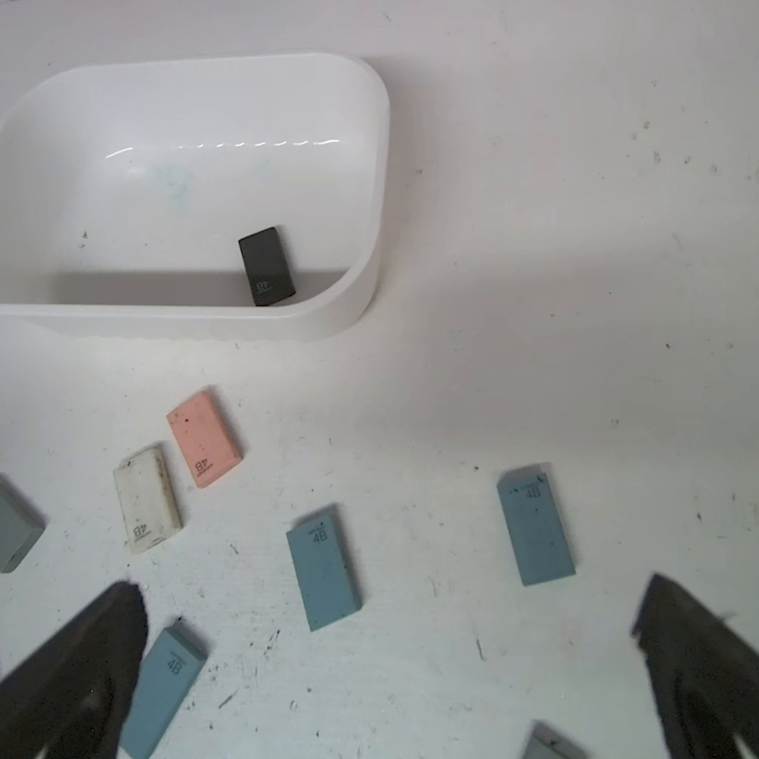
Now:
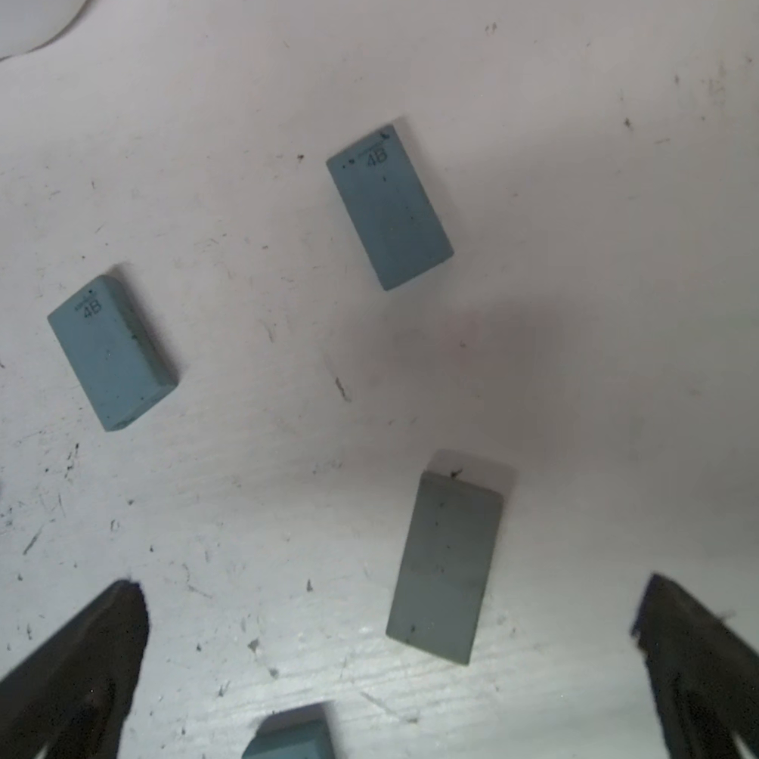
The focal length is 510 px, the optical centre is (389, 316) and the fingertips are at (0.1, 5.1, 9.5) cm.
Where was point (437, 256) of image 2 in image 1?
[563, 572]
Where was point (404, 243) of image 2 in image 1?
[542, 558]
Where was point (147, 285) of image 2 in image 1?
[353, 525]
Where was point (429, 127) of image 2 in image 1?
[566, 475]
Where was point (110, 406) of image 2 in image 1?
[319, 613]
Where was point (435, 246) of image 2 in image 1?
[564, 566]
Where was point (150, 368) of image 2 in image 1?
[352, 593]
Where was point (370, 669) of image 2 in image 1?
out of view
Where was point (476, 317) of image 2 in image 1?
[583, 624]
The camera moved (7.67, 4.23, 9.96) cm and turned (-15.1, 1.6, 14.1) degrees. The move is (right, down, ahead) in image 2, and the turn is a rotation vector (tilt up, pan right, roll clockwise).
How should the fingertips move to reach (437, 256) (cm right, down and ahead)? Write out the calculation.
Same point in image 1: (563, 572)
Lens distortion: small
Without the rotation = (563, 572) rotated by (15.1, -1.6, -14.1) degrees = (571, 377)
Shift in x = 571 − 437 = 134 px
Pixels from centre = 571 − 389 = 182 px
Depth = (focal length × move right − pixels from centre × move ahead) / shift = (510 × 7.67 − 182 × 9.96) / 134 = (3911.7 − 1812.72) / 134 = 2098.98 / 134 = 15.7 cm
Right of the camera = (x − centre x) × depth / focal length = (437 − 389) × 15.7 / 510 = 1.5 cm
Down from the camera = (y − centre y) × depth / focal length = (256 − 316) × 15.7 / 510 = -1.8 cm
Offset = (right, down, depth) − fingertips = (1.5, -1.8, 15.7) − (0.1, 5.1, 9.5) = (1.4, -6.9, 6.2) cm
If I closed now, would that point be between the fingertips? no
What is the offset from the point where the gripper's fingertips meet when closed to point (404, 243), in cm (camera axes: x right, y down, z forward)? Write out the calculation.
Same point in image 1: (542, 558)
Lens distortion: small
Without the rotation = (542, 558) rotated by (15.1, -1.6, -14.1) degrees = (550, 370)
Shift in x = 550 − 404 = 146 px
Pixels from centre = 550 − 389 = 161 px
Depth = (focal length × move right − pixels from centre × move ahead) / shift = (510 × 7.67 − 161 × 9.96) / 146 = (3911.7 − 1603.56) / 146 = 2308.14 / 146 = 15.8 cm
Right of the camera ≈ 0.4 cm
Down from the camera ≈ -2.1 cm
Offset = (right, down, depth) − fingertips = (0.4, -2.1, 15.8) − (0.1, 5.1, 9.5) = (0.3, -7.2, 6.3) cm
If I closed now, would that point be between the fingertips? no
